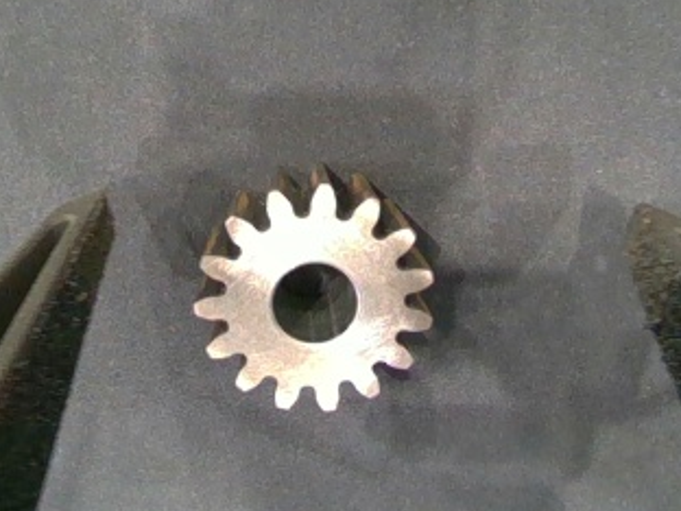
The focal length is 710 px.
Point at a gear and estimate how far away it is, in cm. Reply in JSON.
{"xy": [313, 298], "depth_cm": 13.5}
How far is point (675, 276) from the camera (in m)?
0.11
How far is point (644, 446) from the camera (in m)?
0.16
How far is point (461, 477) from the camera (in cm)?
16.5
